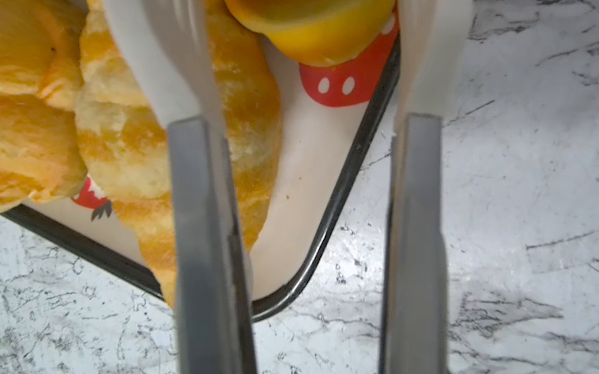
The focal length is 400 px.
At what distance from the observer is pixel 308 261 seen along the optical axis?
0.159 metres

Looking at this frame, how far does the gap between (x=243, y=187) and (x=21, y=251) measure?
0.150 m

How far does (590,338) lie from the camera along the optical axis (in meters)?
0.162

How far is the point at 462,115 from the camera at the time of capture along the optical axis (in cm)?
14.5

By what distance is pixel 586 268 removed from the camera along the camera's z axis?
0.153 metres

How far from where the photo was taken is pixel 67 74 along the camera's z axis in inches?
5.41

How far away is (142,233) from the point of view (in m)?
0.143

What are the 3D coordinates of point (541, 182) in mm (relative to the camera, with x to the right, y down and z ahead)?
(92, -2, 146)

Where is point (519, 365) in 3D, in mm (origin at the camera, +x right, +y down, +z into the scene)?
(93, 69, 173)

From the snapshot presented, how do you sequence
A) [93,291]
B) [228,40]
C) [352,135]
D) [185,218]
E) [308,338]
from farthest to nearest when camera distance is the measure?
[93,291], [308,338], [352,135], [228,40], [185,218]

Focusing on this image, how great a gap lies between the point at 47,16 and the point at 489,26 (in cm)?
15.6

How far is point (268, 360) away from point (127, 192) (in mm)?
112

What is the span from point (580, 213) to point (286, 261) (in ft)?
0.378

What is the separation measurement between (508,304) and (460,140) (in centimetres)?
6.8

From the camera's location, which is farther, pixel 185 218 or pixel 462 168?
pixel 462 168

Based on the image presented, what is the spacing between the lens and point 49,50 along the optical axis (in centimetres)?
13.7

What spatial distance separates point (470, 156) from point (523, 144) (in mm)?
19

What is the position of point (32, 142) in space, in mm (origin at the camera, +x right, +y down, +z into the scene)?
(-88, -15, 138)

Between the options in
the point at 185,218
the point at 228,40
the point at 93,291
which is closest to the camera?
the point at 185,218

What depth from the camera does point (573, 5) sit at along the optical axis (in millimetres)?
124

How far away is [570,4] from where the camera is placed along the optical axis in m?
0.124

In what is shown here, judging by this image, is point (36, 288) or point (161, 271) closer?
point (161, 271)
